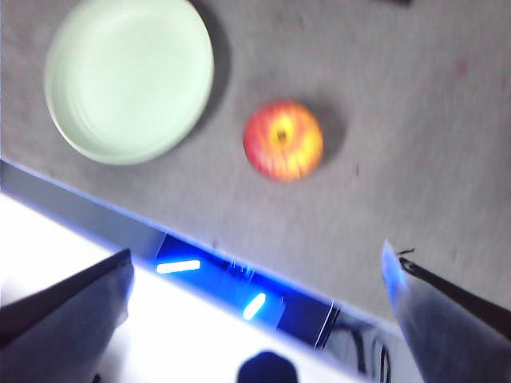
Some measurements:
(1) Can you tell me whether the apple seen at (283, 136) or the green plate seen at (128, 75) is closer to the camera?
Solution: The apple.
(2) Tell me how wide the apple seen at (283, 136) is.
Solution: 6.8 cm.
